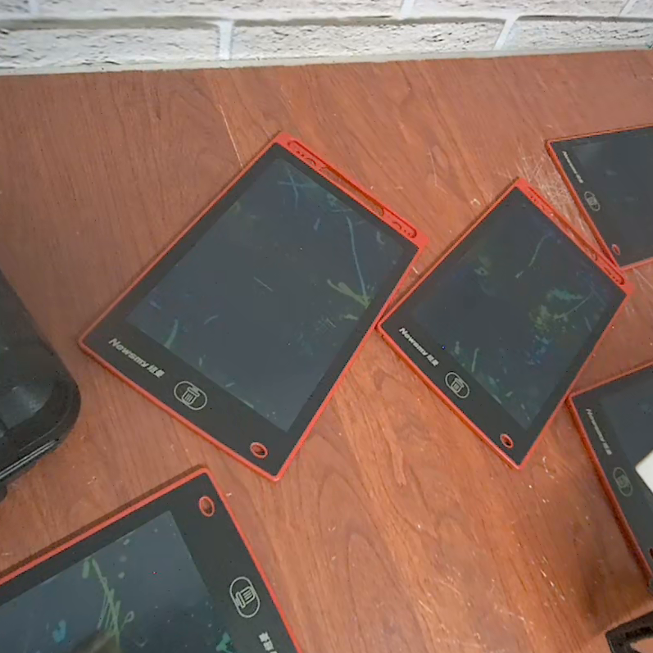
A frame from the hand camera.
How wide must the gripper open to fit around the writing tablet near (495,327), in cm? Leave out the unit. 14.1
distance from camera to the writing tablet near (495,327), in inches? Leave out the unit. 17.3
